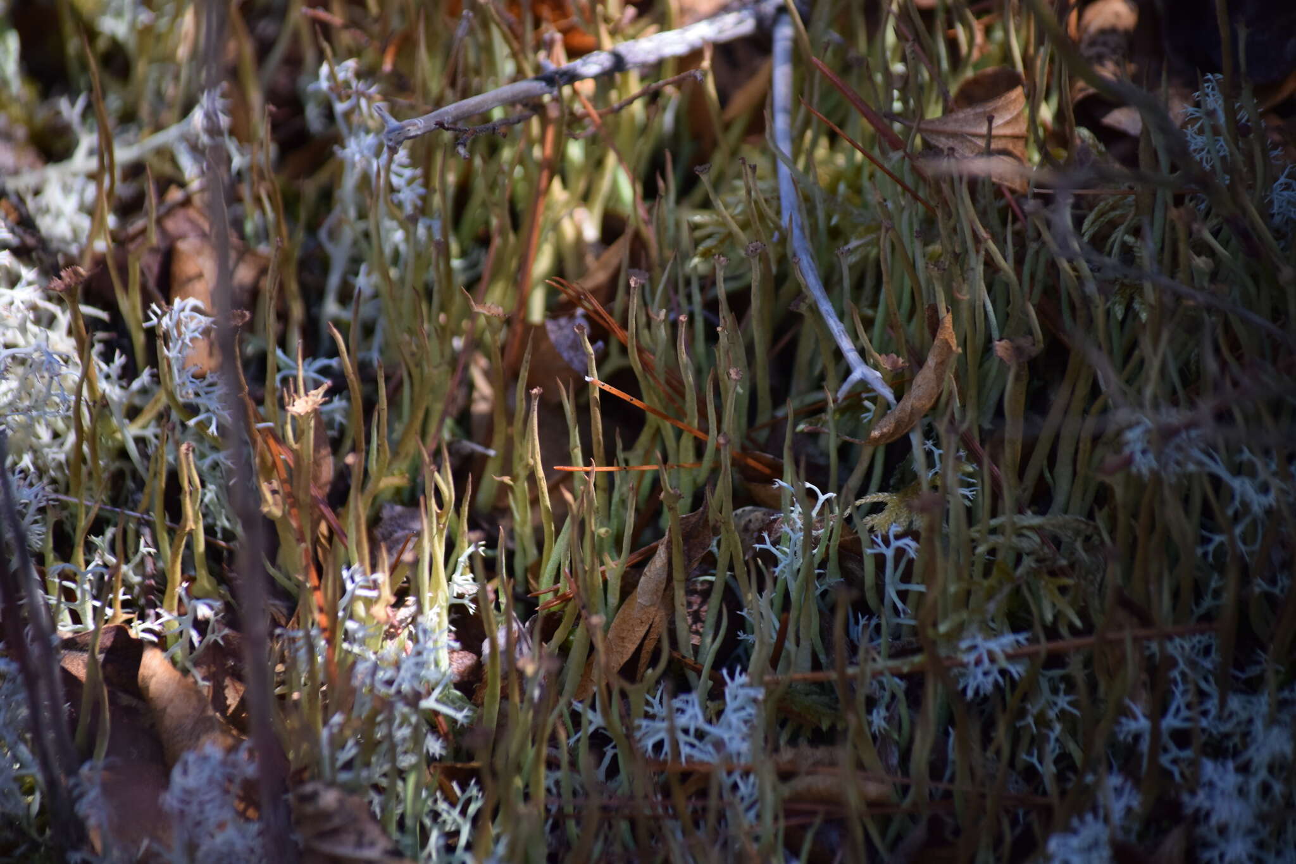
[INFO] depth reading for the pale gray twig at (800, 230): 8.1 inches
[INFO] farther one between the point at (180, 88) and the curled brown leaf at (921, 387): The point at (180, 88)
[INFO] 3D distance between the dry brown leaf at (648, 597) and the orange pine needle at (623, 466): 0.9 inches
[INFO] lens-to-orange pine needle at (623, 466) distance: 7.6 inches
[INFO] closer one (the point at (73, 603), the point at (1276, 732)): The point at (1276, 732)
